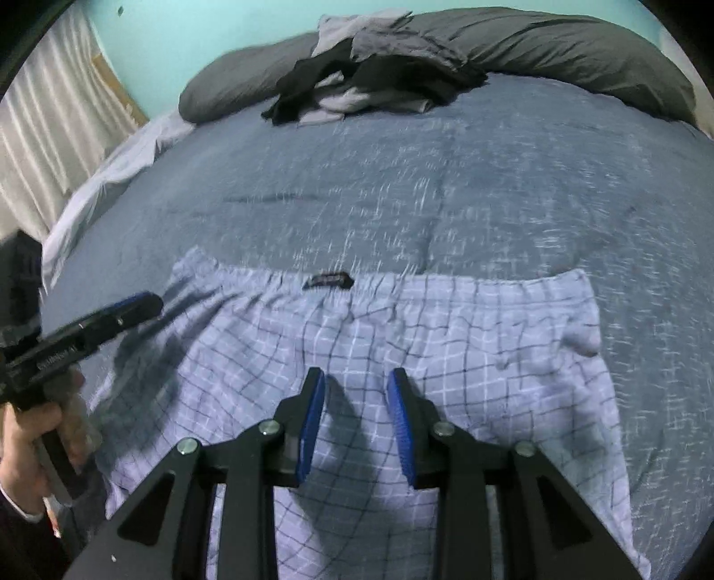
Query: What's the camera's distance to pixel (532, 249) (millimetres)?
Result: ~153 mm.
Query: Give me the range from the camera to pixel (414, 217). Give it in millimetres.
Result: ~196 mm.
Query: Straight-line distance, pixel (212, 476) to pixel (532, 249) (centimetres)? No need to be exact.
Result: ~21 cm.
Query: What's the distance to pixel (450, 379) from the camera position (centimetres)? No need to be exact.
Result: ~12 cm.
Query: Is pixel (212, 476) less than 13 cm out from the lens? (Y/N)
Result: Y.
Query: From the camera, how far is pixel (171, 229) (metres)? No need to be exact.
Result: ~0.31 m.
